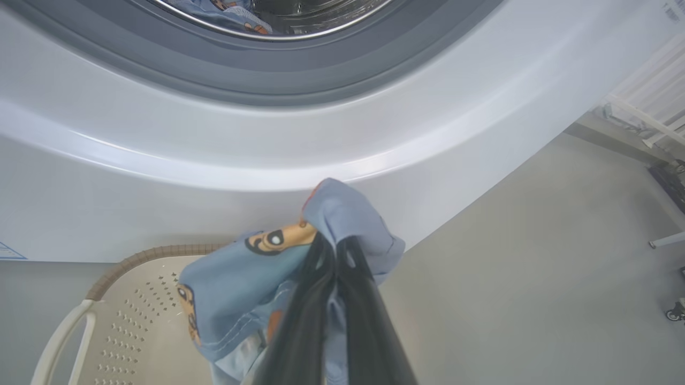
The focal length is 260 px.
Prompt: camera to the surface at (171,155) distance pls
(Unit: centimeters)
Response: 21.2 cm

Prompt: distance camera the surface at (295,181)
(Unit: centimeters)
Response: 24.2 cm

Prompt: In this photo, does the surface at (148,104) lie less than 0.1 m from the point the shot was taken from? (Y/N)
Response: N

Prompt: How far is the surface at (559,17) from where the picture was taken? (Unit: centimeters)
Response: 14.8 cm

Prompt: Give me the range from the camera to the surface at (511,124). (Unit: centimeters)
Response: 20.0 cm

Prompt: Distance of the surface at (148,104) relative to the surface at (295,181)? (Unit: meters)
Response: 0.122 m

